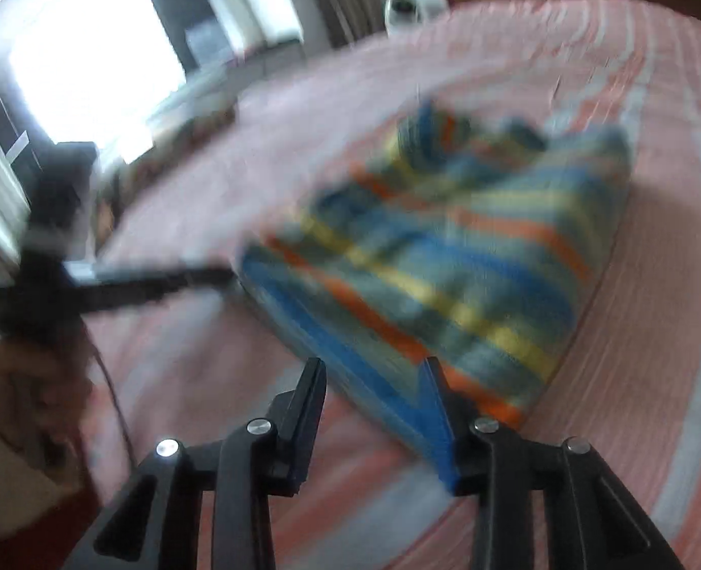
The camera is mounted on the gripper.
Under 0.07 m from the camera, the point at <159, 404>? No
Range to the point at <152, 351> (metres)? About 0.199 m from the camera.
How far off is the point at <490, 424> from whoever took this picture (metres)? Estimated at 0.072 m.
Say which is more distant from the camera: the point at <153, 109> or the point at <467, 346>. The point at <153, 109> is deeper.
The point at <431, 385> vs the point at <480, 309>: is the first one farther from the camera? No
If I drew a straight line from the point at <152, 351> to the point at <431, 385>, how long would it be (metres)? Looks like 0.205 m.
